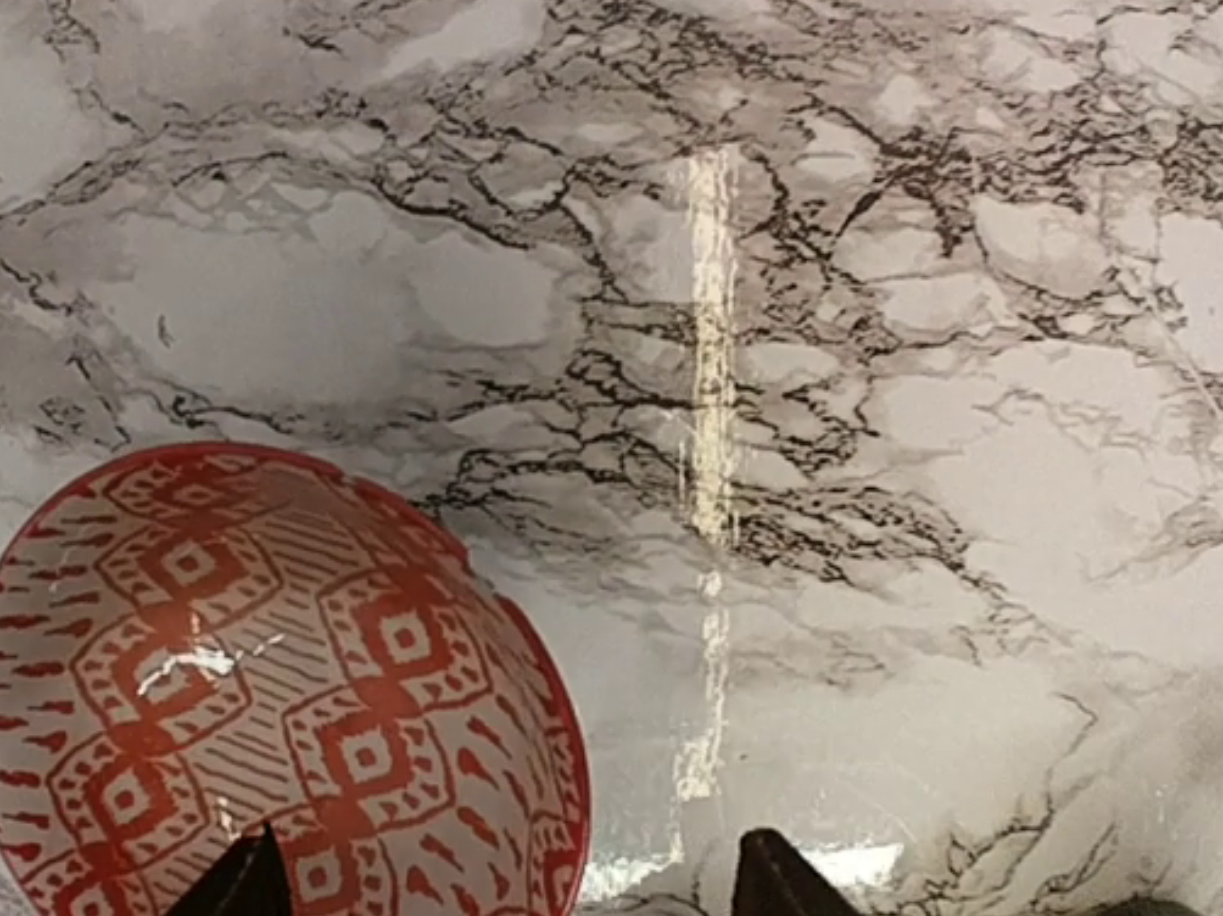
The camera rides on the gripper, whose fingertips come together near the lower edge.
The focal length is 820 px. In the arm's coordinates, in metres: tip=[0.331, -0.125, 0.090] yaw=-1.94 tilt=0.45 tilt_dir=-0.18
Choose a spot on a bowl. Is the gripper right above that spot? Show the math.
Bowl: at (227, 639)
Spot straight below the gripper: (528, 769)
Gap right in the image ~ -0.067 m
Gap up in the image ~ 0.014 m
Image right, in the arm's axes = (cos(yaw), sin(yaw)) = (cos(-1.94), sin(-1.94)) = (-0.361, -0.933)
Image up, in the arm's axes = (-sin(yaw), cos(yaw)) = (0.933, -0.361)
Move = gap right * image right + gap up * image up = -0.067 * (-0.361, -0.933) + 0.014 * (0.933, -0.361) = (0.037, 0.057) m
Goal = tip + move = (0.331, -0.125) + (0.037, 0.057) = (0.368, -0.068) m
Length of the move = sqrt(0.037**2 + 0.057**2) = 0.068 m
Lined up (within 0.02 m)? 0.068 >= 0.02, so no
